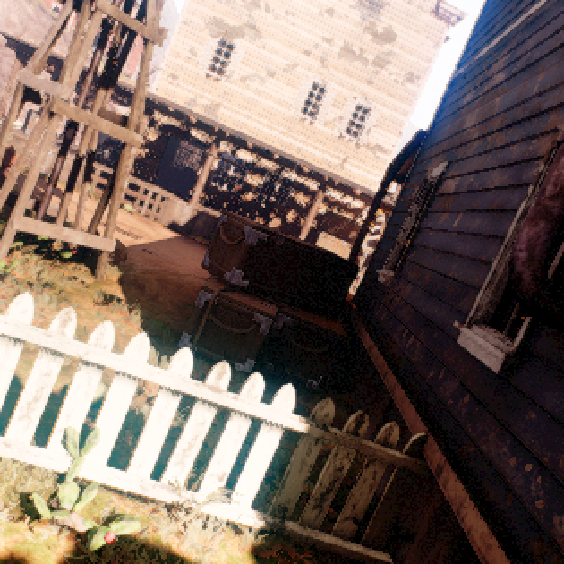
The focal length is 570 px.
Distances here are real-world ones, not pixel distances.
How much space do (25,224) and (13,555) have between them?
5.54m

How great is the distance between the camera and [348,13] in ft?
75.1

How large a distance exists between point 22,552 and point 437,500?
8.44 feet

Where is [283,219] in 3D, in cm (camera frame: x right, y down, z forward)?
(7, -246, 2227)

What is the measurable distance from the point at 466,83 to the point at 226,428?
6439mm

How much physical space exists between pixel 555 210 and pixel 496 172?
2700mm

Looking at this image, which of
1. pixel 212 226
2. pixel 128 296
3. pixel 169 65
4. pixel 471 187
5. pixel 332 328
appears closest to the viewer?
pixel 471 187

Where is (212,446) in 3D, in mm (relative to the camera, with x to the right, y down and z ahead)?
(-593, 1396, 4858)

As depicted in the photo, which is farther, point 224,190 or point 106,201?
point 224,190

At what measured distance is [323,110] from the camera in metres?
23.4

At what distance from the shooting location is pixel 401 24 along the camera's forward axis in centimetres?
2325

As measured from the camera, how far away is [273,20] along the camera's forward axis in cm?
2252

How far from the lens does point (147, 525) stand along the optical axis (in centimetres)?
344

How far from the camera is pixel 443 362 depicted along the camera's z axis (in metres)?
4.48

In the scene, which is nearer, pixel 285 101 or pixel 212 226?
pixel 212 226

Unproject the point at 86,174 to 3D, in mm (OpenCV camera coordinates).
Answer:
(-3165, -1753, 9266)

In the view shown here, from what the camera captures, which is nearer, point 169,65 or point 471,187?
point 471,187

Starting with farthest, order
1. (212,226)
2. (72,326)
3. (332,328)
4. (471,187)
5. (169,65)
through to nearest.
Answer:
(169,65), (212,226), (332,328), (471,187), (72,326)

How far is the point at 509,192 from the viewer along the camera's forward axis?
183 inches

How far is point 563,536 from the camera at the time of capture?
2.36m

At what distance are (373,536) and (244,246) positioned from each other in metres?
4.39

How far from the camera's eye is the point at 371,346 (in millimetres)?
6647

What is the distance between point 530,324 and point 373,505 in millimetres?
2039
